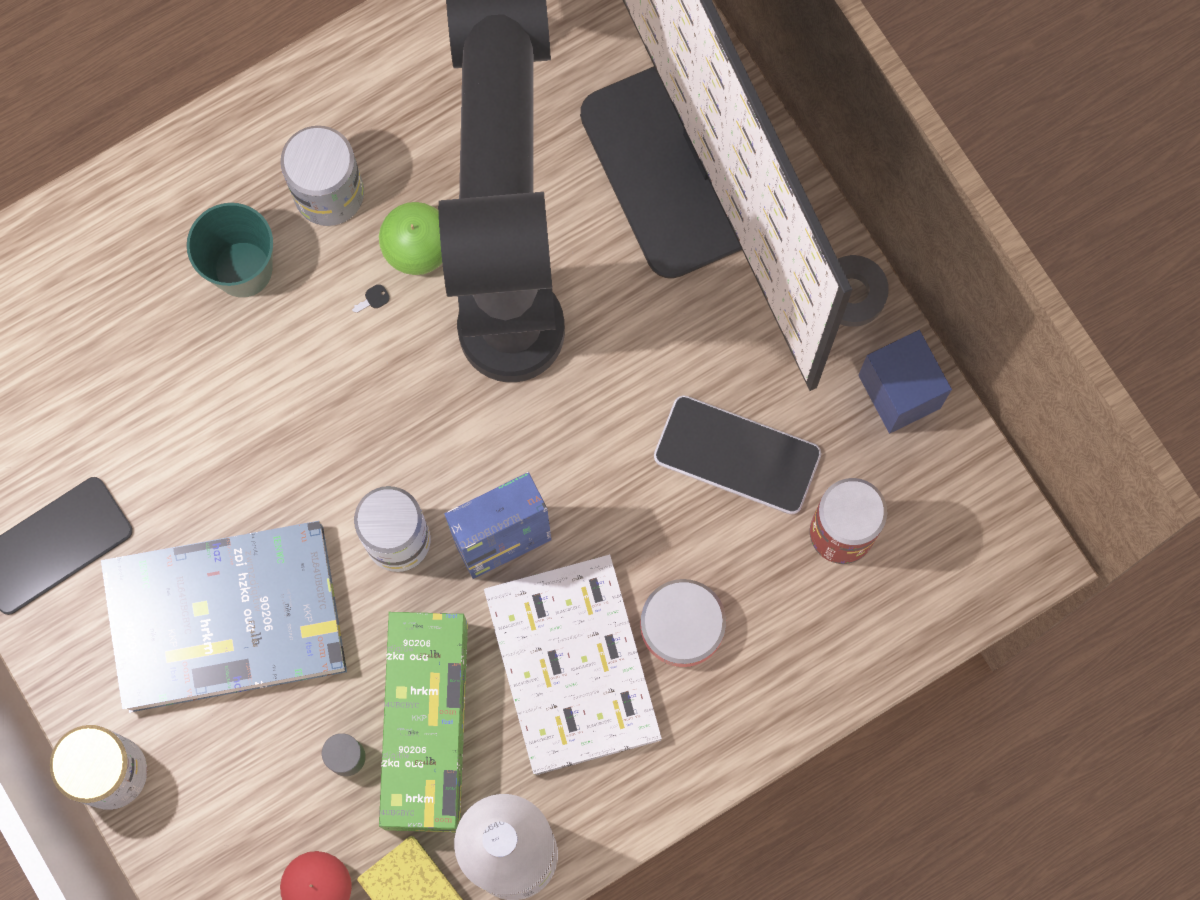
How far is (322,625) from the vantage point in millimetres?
2400

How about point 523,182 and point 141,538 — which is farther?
point 141,538

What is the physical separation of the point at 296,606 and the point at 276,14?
1.27m

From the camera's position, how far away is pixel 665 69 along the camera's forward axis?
2411 millimetres

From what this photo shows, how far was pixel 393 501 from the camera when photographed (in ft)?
7.67

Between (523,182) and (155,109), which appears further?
(155,109)

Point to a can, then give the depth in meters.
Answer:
(392, 528), 2.332 meters

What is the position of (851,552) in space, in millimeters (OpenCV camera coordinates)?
(247, 101, 2373)

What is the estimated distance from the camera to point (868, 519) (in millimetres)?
2332

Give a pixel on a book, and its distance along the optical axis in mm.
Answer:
(223, 616), 2402 mm

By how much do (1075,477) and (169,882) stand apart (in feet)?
3.20

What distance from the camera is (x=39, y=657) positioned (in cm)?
242.9

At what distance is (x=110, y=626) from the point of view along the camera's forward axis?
2.44 meters

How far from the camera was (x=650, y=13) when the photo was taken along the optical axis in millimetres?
2361

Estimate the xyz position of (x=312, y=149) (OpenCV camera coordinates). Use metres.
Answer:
(-0.288, -0.302, 2.424)

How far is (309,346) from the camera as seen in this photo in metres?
2.50

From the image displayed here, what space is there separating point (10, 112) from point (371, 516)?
4.306ft

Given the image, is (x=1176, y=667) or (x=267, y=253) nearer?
(x=267, y=253)

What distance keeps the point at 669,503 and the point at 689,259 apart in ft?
0.84
